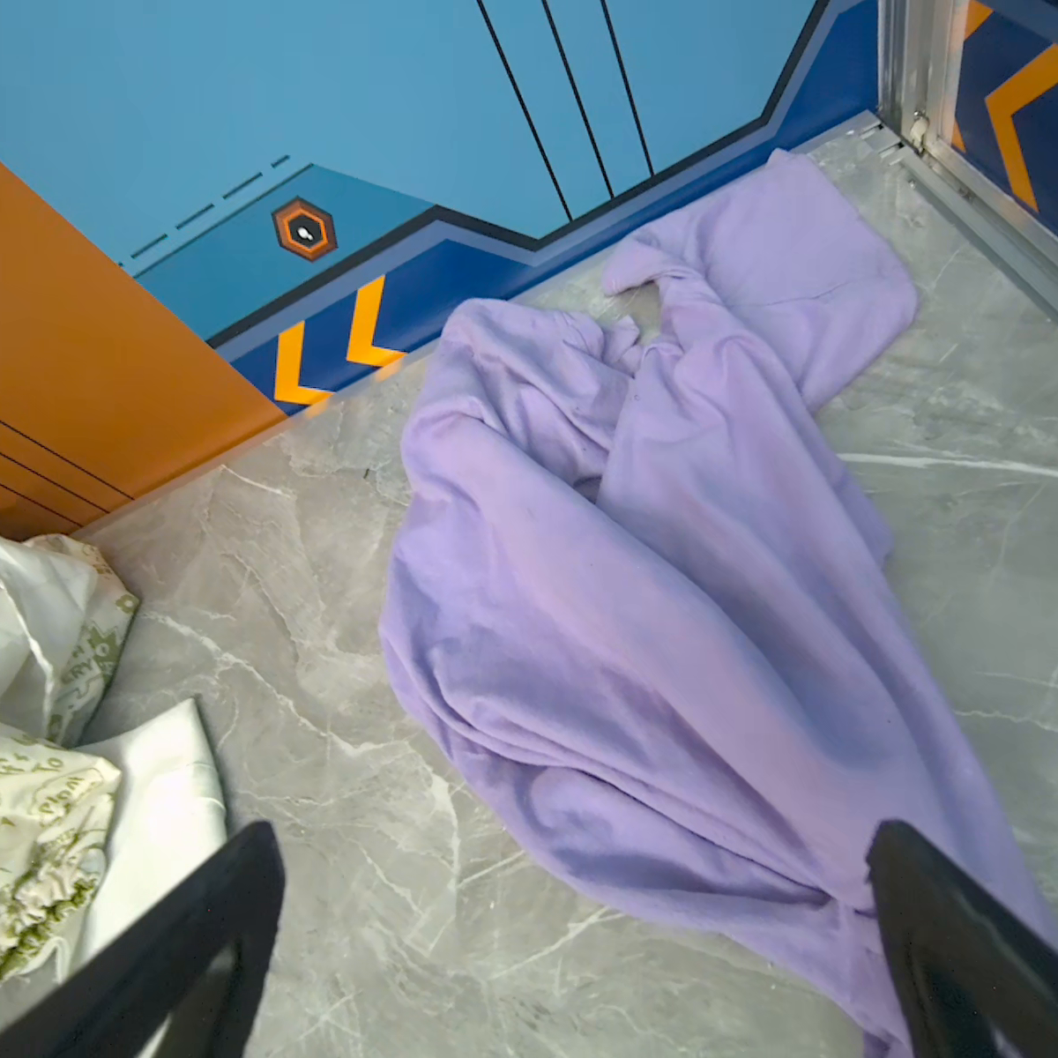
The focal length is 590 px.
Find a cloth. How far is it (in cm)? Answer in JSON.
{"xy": [650, 648], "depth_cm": 26.2}
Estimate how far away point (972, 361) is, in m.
0.315
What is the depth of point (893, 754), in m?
0.200
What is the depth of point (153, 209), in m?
0.429
